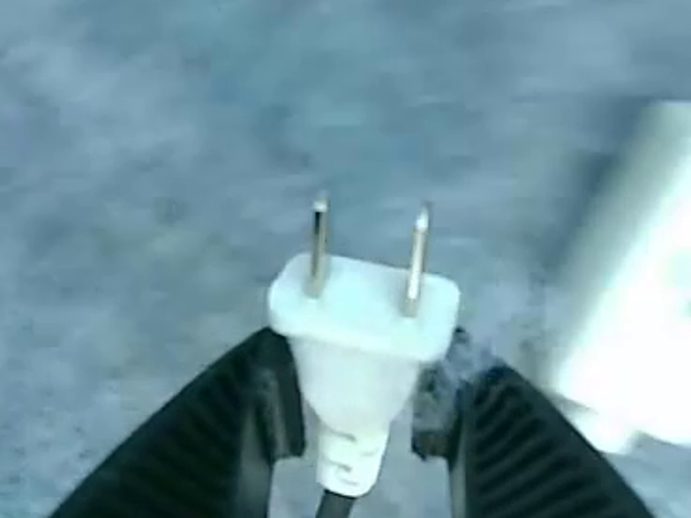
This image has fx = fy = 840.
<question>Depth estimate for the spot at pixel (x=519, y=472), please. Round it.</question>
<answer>It's about 10 centimeters away.</answer>
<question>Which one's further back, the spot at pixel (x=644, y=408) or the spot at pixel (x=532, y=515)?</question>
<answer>The more distant is the spot at pixel (x=644, y=408).</answer>
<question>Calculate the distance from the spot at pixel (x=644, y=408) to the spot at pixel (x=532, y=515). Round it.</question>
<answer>Around 7 centimeters, point to point.</answer>
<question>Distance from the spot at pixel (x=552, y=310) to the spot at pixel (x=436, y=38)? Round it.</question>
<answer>Around 5 centimeters.</answer>
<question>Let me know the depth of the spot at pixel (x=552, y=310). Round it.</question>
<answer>About 15 centimeters from the camera.</answer>
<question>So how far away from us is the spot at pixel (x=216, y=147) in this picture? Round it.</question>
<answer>Roughly 14 centimeters.</answer>
